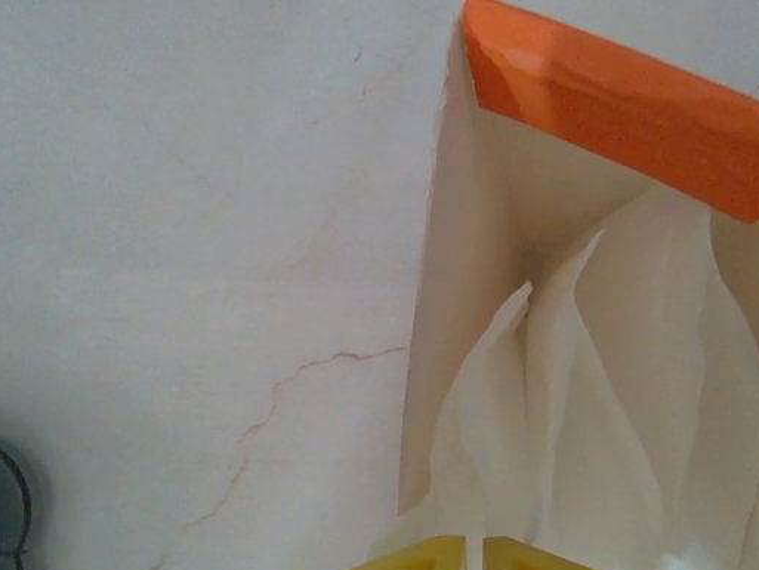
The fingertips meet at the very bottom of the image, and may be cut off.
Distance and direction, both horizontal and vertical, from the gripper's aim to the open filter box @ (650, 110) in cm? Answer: right by 2.1 / up by 6.7
